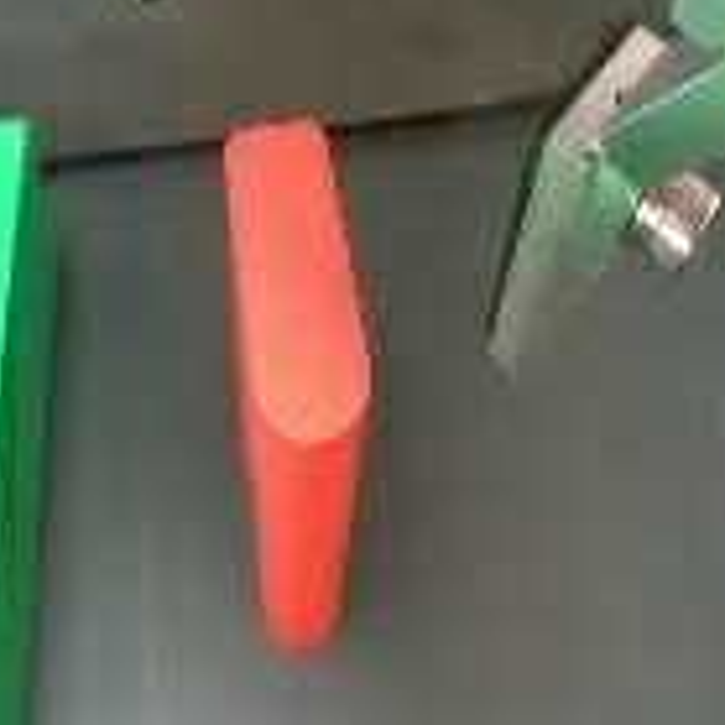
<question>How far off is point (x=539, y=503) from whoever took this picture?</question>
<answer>~26.7 cm.</answer>
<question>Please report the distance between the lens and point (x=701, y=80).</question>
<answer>~9.5 cm.</answer>
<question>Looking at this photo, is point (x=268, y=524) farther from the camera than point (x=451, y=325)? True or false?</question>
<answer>False.</answer>
